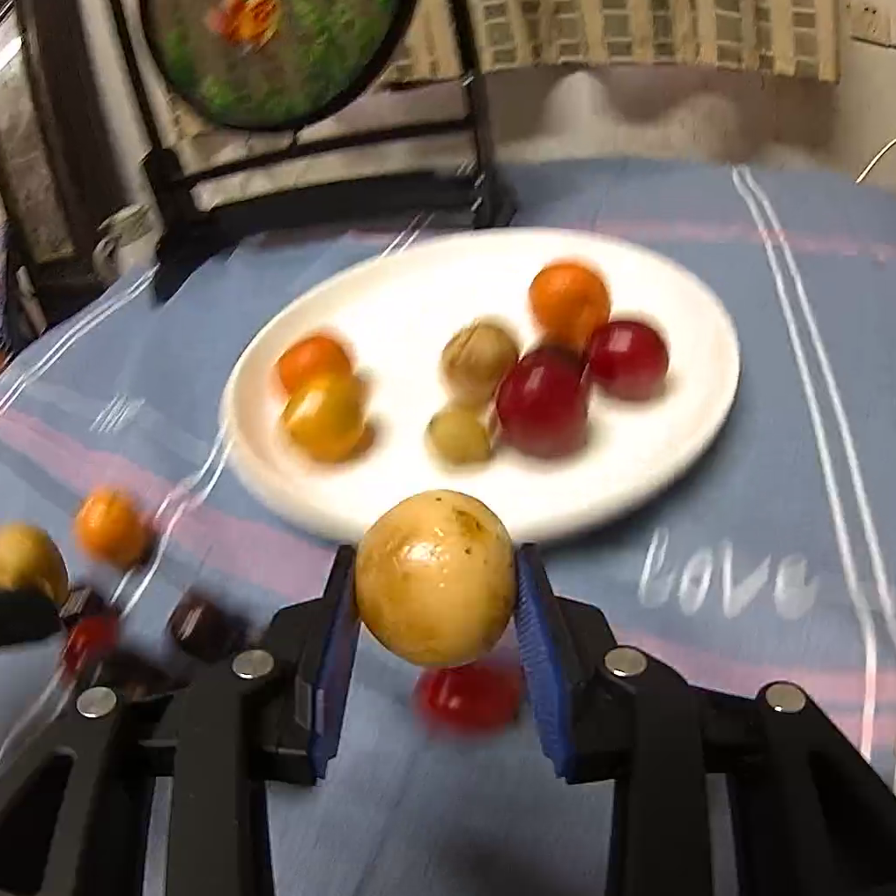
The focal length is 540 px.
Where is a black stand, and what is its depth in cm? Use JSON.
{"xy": [475, 192], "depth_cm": 38.7}
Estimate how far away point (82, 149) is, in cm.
114.2
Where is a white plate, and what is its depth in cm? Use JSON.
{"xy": [396, 307], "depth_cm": 34.2}
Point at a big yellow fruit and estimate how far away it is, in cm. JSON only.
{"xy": [436, 573], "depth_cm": 10.4}
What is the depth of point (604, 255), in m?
0.312
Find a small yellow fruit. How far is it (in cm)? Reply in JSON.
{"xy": [25, 558], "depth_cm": 11.0}
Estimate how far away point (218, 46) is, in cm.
37.8
